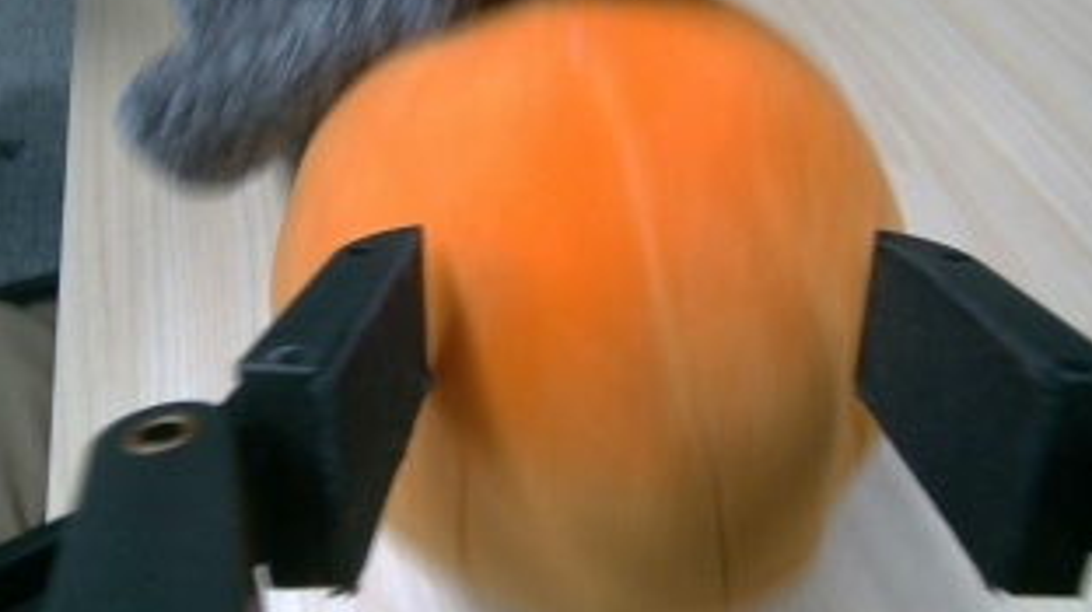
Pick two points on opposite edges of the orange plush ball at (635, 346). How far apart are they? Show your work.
Physical size ~ 10.8 cm
Edges: (470, 26), (762, 591)
Size in the image = sqrt((762 - 470)**2 + (591 - 26)**2) = 636 px
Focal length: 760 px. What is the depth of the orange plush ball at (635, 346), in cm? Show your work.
Depth = focal length * physical size / size in the image = 760 * 10.8 / 636 = 12.9 cm
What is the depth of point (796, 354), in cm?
9.7
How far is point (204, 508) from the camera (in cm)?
5.4
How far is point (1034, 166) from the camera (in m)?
0.244
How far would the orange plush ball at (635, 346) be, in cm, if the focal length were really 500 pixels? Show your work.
Depth = focal length * physical size / size in the image = 500 * 10.8 / 636 = 8.5 cm
